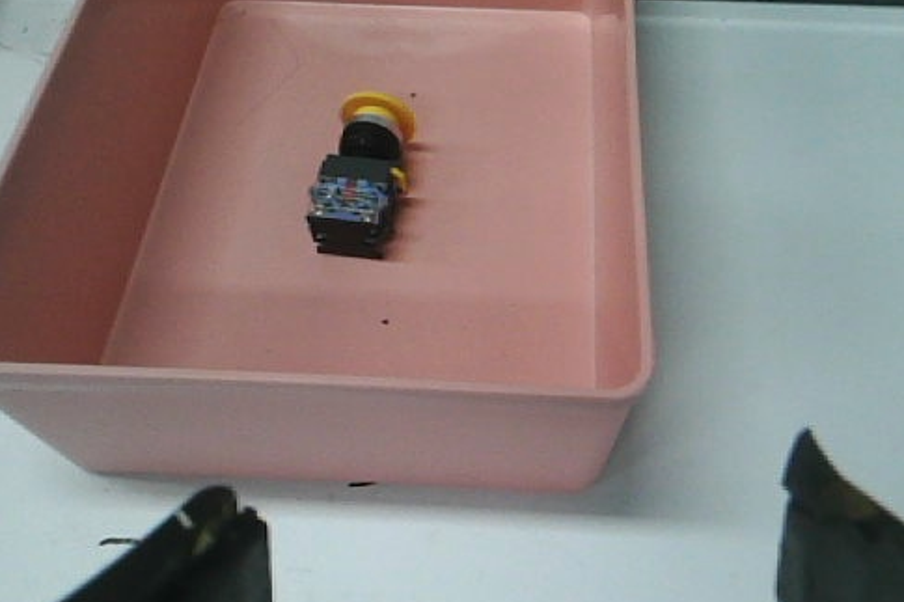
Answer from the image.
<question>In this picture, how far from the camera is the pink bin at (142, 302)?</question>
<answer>Approx. 42.1 cm.</answer>
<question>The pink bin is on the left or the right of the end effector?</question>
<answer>Left.</answer>
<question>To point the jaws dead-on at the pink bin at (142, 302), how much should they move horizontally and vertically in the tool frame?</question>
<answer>Left 16.8 cm, then down 8.0 cm.</answer>
